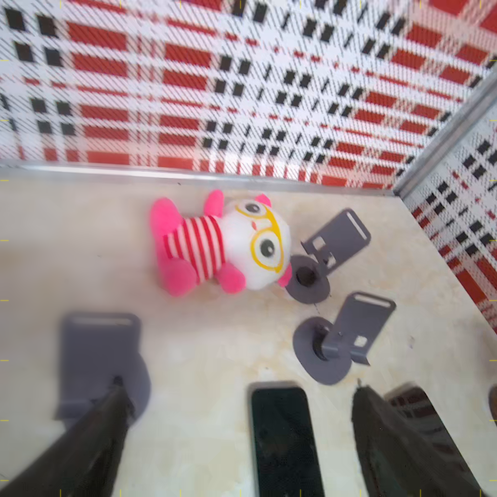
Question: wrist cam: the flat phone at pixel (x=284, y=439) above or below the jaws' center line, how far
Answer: The end-effector-frame vertical offset from the gripper line to the flat phone at pixel (x=284, y=439) comes out to 0.222 metres down.

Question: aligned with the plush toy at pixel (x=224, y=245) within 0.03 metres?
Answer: Nope

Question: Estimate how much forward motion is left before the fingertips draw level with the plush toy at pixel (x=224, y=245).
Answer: For the fingertips to be even with the plush toy at pixel (x=224, y=245), the arm must advance 0.251 metres.

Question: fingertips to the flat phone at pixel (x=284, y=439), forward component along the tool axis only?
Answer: Moving straight along its axis, the tool tip reaches the level of the flat phone at pixel (x=284, y=439) after 0.121 metres.

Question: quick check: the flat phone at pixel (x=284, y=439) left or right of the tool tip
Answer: To grasp the flat phone at pixel (x=284, y=439), the jaws have to slide right.

